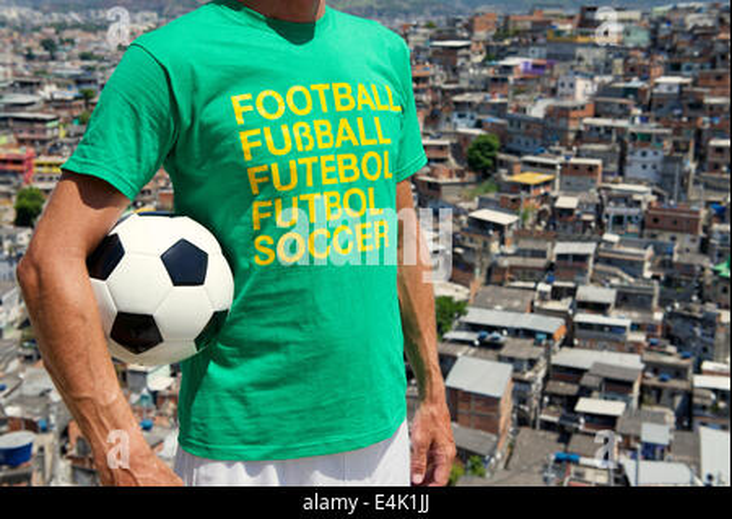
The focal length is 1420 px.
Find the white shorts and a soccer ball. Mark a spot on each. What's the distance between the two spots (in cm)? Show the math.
White shorts: pixel (306, 469), depth ≈ 212.9 cm
Soccer ball: pixel (160, 287), depth ≈ 204.6 cm
Offset in the image plane ≈ 34.3 cm
Depth offset = 212.9 - 204.6 = 8.3 cm
Distance = √(offset in the image plane² + depth offset²) = √(34.3² + 8.3²) = 35.3 cm
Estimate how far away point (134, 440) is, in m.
1.936
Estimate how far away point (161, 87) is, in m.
1.962
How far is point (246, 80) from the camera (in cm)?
202.1
